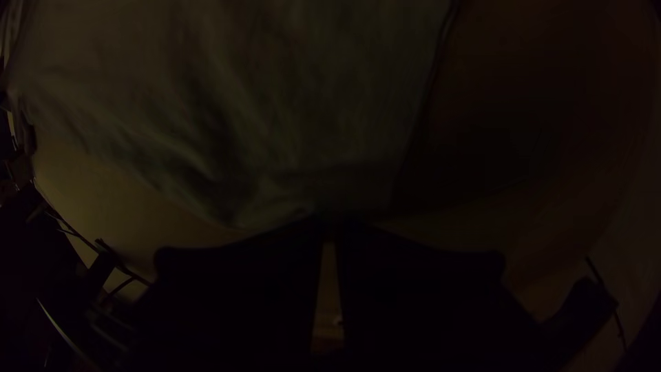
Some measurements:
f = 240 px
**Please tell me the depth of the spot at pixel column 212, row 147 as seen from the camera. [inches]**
3.8

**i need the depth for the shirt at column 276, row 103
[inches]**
3.4

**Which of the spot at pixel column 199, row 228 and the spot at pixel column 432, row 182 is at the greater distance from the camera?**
spot at pixel column 199, row 228

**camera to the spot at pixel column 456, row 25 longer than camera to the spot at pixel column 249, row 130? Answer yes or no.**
no

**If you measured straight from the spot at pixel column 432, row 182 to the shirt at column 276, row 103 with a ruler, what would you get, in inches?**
3.0

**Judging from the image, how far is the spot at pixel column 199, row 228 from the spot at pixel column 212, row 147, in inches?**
2.5

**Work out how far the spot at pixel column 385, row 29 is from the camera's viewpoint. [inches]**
2.8

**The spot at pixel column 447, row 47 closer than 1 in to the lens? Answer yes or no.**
no

